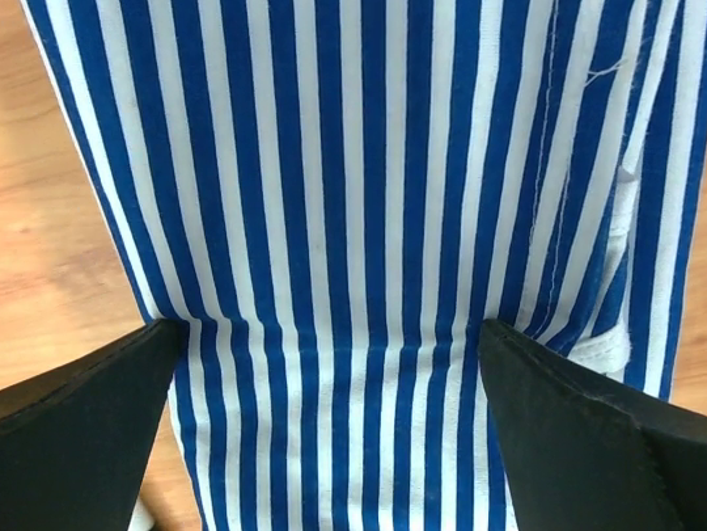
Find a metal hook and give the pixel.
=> Not in view
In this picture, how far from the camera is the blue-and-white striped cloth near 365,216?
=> 0.130 m
